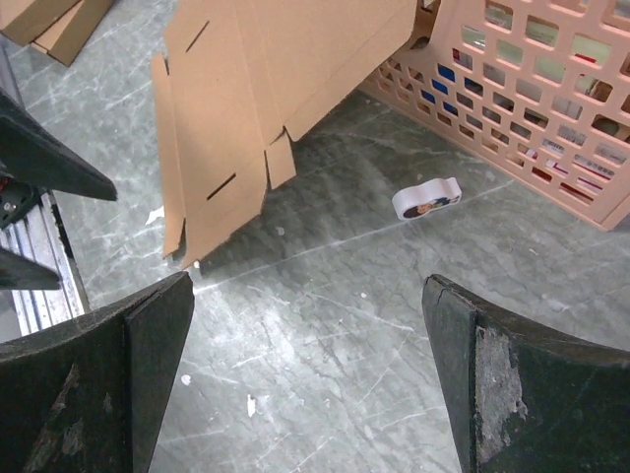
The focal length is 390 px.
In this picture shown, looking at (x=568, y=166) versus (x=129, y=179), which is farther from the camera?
(x=129, y=179)

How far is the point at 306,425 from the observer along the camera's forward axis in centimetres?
30.0

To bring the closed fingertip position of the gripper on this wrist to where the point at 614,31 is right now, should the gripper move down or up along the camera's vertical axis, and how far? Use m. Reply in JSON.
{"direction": "up", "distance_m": 0.090}

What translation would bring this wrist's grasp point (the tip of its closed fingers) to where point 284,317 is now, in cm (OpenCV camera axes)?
(-2.9, 5.5, 18.2)

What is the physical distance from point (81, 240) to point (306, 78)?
1.126 feet

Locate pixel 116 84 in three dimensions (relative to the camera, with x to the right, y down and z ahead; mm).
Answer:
(-273, -198, 509)

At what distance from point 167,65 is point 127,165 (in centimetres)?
13.1

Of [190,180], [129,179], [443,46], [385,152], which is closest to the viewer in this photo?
[443,46]

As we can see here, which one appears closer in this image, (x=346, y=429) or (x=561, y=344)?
(x=561, y=344)

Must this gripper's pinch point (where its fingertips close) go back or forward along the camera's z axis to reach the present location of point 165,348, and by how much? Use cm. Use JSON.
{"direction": "back", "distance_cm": 2.7}

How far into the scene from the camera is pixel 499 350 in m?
0.08

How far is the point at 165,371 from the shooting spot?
0.400 ft

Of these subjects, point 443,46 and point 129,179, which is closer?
point 443,46

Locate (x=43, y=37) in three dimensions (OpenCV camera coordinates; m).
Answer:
(-0.398, -0.279, 0.547)

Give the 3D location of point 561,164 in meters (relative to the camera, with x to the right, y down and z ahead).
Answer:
(0.146, -0.042, 0.234)

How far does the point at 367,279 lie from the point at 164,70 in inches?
14.16

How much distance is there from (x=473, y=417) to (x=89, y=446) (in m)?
0.09

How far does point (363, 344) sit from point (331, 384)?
4.1 cm

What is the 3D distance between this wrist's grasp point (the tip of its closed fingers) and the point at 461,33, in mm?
151

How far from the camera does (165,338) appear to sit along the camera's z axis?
0.402 ft

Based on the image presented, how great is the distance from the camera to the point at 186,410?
34.1cm

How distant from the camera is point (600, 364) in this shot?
52mm

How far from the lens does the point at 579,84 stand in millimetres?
173

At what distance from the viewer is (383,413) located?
0.929 ft

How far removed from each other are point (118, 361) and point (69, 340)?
0.02 m

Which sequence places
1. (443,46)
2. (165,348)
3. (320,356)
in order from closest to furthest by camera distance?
(165,348)
(443,46)
(320,356)

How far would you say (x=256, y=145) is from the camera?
31.8 cm
